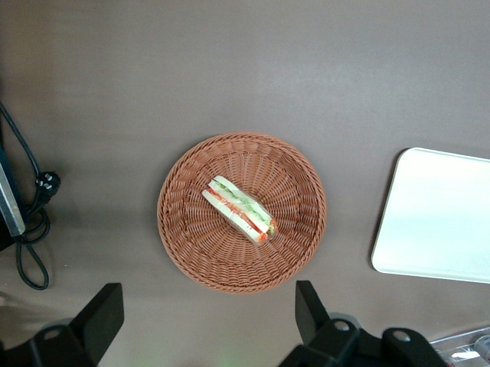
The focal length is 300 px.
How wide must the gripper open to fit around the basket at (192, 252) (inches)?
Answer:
It's about 11.6 in across.
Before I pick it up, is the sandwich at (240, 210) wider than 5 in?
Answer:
Nope
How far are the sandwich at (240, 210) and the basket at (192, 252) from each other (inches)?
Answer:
They're about 5.7 in apart.
